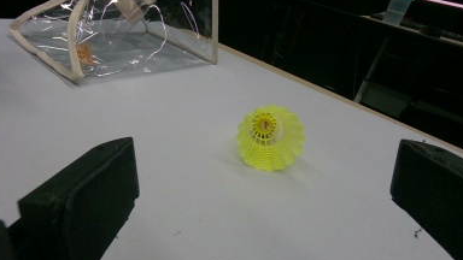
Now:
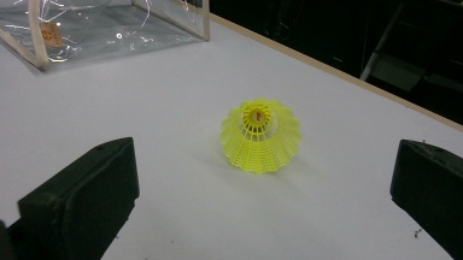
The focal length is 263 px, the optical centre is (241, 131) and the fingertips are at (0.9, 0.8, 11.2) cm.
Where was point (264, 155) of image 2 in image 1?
[272, 157]
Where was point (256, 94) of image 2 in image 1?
[264, 104]
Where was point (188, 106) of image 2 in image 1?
[203, 116]
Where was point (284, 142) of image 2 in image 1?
[289, 145]
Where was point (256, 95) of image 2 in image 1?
[266, 104]
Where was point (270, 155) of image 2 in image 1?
[277, 157]
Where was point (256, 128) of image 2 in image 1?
[264, 134]
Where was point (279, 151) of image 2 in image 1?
[285, 152]
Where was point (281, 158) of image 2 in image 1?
[287, 158]
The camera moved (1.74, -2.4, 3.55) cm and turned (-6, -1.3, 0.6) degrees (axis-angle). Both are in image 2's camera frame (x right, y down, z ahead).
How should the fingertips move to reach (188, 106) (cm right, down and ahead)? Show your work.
Match in image 1: (203, 116)
Lens distortion: small
With the camera's turn undone = (203, 116) rotated by (6, 1.3, -0.6) degrees = (208, 89)
Shift in x = 208 - 188 = 20 px
Pixels from centre = 208 - 241 = -33 px
Depth = (focal length × move right - pixels from centre × move ahead) / shift = (263 × 1.74 - (-33) × 3.55) / 20 = (457.62 - (-117.15)) / 20 = 574.77 / 20 = 28.7 cm
Right of the camera = (x - centre x) × depth / focal length = (188 - 241) × 28.7 / 263 = -5.8 cm
Down from the camera = (y - centre y) × depth / focal length = (106 - 131) × 28.7 / 263 = -2.7 cm
Offset = (right, down, depth) - fingertips = (-5.8, -2.7, 28.7) - (0.9, 0.8, 11.2) = (-6.7, -3.5, 17.5) cm
If I closed now, would that point be between the fingertips? no
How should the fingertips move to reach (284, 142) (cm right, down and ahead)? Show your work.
Match in image 1: (289, 145)
Lens distortion: small
With the camera's turn undone = (289, 145) rotated by (6, 1.3, -0.6) degrees = (295, 117)
Shift in y = 117 - 142 = -25 px
Pixels from centre = 117 - 131 = -14 px
Depth = (focal length × move down - pixels from centre × move ahead) / shift = (263 × (-2.4) - (-14) × 3.55) / (-25) = (-631.2 - (-49.7)) / (-25) = -581.5 / (-25) = 23.3 cm
Right of the camera = (x - centre x) × depth / focal length = (284 - 241) × 23.3 / 263 = 3.8 cm
Down from the camera = (y - centre y) × depth / focal length = (142 - 131) × 23.3 / 263 = 1.0 cm
Offset = (right, down, depth) - fingertips = (3.8, 1.0, 23.3) - (0.9, 0.8, 11.2) = (2.9, 0.2, 12.1) cm
If I closed now, would that point be between the fingertips? no
